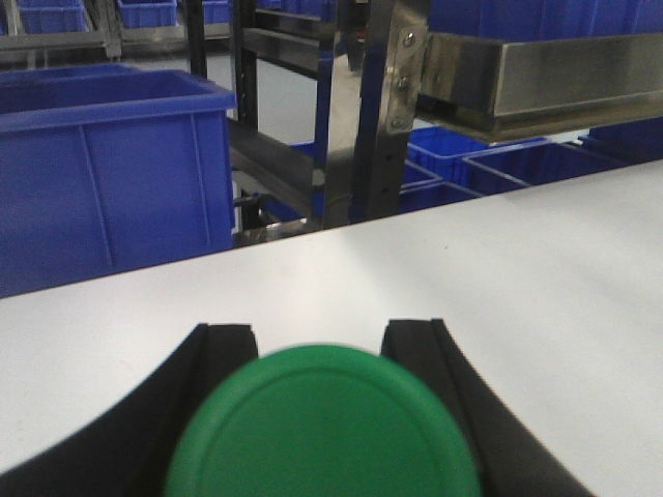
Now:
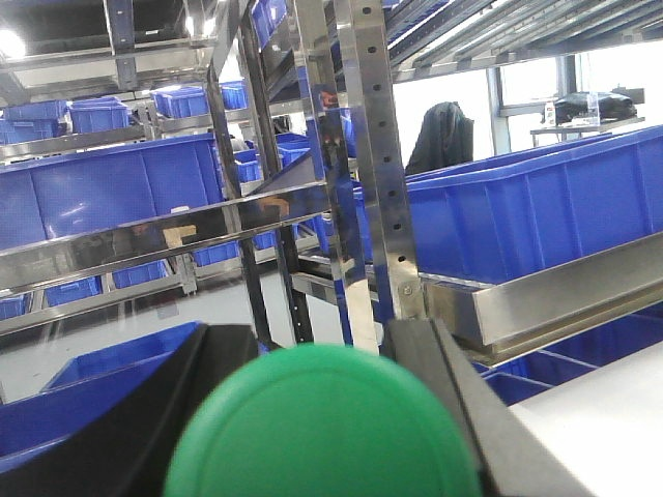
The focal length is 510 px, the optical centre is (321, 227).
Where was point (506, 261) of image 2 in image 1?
[546, 17]
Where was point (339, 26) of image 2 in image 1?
out of view
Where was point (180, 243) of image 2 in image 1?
out of view
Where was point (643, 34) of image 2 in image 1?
out of view
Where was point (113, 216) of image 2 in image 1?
out of view
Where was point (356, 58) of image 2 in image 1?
out of view
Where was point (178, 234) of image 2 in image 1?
out of view
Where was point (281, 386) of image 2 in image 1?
moved
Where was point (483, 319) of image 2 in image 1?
[503, 82]
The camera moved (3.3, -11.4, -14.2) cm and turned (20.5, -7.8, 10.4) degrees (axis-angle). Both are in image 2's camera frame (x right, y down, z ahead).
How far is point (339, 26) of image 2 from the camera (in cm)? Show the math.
In image 1: out of view, so can't triangulate
Estimated depth ≈ 67.6 cm
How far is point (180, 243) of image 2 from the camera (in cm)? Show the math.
In image 1: out of view, so can't triangulate
Estimated depth ≈ 59.8 cm
